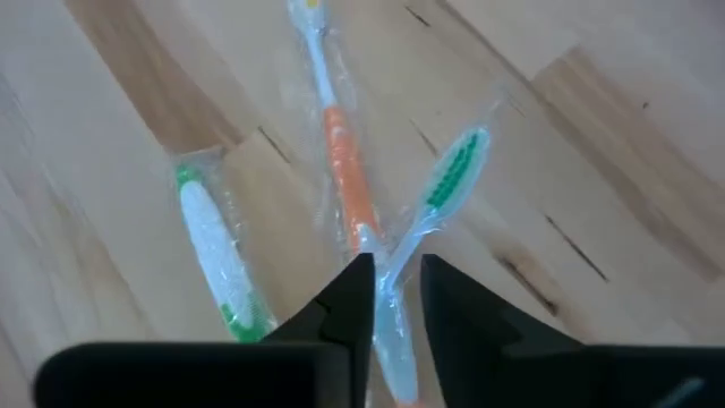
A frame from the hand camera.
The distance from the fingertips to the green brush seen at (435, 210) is 3.6 centimetres.
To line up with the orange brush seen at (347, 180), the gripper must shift left.
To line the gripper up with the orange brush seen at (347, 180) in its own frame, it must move 1.4 centimetres up.
